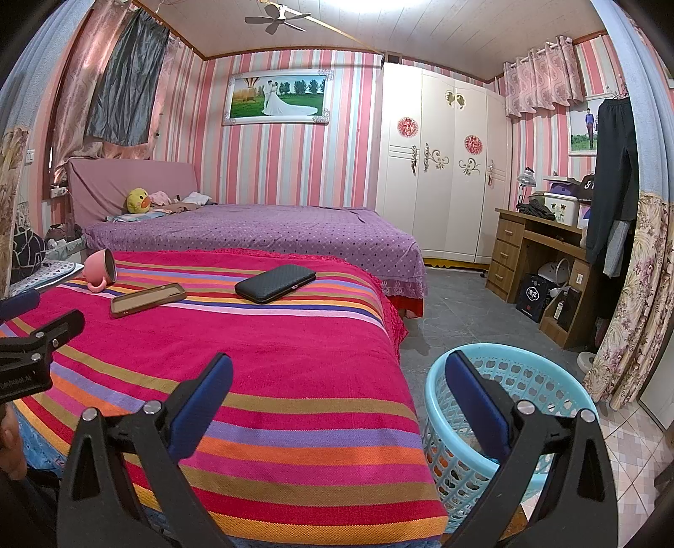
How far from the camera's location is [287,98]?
2.579m

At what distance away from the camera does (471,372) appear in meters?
0.087

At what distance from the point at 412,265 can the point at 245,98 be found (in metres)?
2.995

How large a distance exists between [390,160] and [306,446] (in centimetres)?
254.7

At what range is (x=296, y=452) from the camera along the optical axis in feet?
0.557

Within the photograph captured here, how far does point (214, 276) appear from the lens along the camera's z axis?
0.498 m

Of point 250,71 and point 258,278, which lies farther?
point 250,71

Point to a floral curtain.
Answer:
[632, 304]

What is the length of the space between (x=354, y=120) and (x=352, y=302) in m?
2.990

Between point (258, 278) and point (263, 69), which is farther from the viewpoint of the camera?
point (263, 69)

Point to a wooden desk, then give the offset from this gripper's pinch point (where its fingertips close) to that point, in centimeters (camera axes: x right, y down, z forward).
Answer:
(535, 257), offset (161.4, -19.5, 154.2)

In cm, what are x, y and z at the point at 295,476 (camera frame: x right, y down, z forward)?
(-3.1, 14.8, 14.8)

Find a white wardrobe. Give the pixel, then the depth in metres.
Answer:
(442, 168), 2.345 metres

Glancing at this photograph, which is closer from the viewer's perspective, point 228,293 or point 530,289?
point 228,293

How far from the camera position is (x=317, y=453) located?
17.1 centimetres

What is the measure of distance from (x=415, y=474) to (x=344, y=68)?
3589 mm

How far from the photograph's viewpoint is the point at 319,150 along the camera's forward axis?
2.841 meters

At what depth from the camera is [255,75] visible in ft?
8.005

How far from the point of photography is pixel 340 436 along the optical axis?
0.619 feet

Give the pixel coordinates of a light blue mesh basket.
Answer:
(522, 374)

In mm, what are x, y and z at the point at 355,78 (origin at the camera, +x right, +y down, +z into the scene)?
(218, -2448, 2517)
